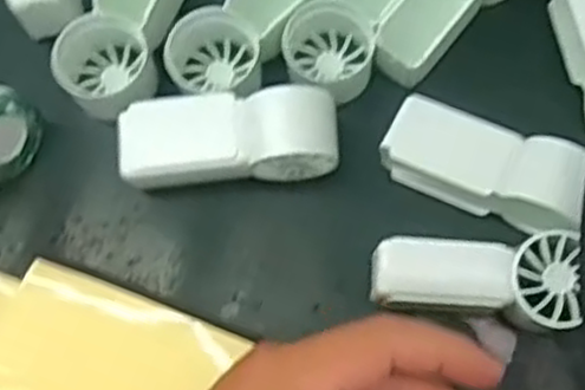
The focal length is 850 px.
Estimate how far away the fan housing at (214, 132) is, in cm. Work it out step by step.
Endpoints: (117, 144), (337, 130)
Physical size ≈ 9.7 cm
Size in pixels = sqrt((337 - 117)^2 + (144 - 130)^2) = 220 px
Distance = focal length * physical size / size in pixels = 850 * 9.7 / 220 = 37.5 cm
